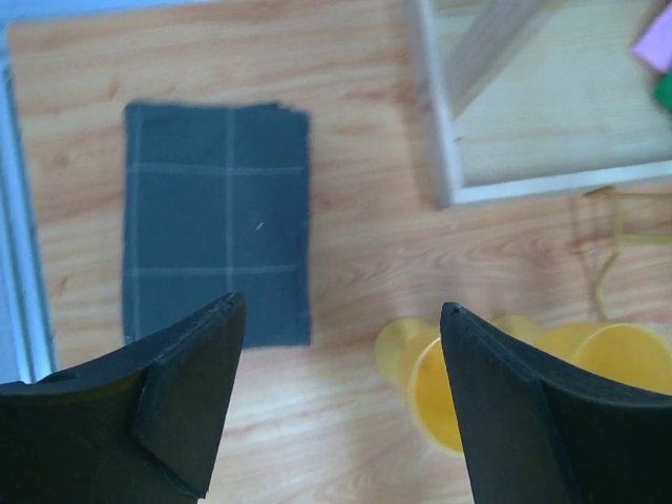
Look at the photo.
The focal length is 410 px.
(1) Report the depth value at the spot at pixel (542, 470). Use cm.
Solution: 7.3 cm or so.
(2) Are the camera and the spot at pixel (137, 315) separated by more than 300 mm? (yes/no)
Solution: yes
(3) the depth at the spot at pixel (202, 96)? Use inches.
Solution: Roughly 17.1 in.
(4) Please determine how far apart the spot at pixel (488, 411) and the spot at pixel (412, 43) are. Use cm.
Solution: Somewhere around 44.0 cm.
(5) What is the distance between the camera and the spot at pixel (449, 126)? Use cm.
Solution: 40.0 cm, roughly.
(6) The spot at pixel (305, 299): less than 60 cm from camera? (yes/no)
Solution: yes
